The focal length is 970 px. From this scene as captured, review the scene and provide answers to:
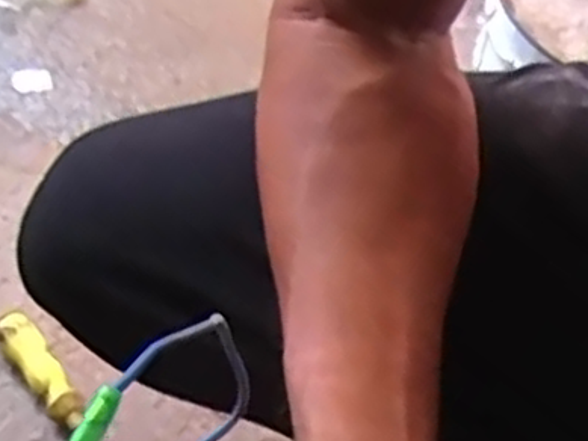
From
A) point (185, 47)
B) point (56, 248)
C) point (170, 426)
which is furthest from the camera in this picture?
point (185, 47)

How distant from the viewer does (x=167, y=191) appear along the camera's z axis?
1.616ft

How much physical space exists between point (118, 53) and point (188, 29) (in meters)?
0.12

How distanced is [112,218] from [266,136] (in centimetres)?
10.8

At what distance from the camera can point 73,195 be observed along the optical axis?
49.2 cm

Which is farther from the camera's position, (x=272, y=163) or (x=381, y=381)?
(x=272, y=163)

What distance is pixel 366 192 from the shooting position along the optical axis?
0.39 metres

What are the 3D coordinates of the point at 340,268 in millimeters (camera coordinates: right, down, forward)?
(18, 19, 385)

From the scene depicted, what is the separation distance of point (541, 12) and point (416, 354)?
457 millimetres

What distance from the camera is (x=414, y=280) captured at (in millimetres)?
390

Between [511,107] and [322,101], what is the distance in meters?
0.12

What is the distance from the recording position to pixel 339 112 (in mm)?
395

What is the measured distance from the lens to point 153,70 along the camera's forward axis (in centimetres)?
133.3

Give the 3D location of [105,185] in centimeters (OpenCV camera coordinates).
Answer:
(-9.6, -1.8, 49.0)

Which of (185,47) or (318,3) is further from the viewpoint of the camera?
(185,47)

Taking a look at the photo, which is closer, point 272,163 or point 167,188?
point 272,163

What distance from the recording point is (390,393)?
1.213 feet

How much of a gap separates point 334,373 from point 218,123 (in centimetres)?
18.6

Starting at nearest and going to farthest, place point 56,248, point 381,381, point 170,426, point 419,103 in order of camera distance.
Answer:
point 381,381, point 419,103, point 56,248, point 170,426

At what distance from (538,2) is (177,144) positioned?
0.40 metres

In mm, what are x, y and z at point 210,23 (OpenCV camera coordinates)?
(-122, -291, 1419)

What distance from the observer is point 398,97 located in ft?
1.32

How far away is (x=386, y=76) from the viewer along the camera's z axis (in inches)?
15.78
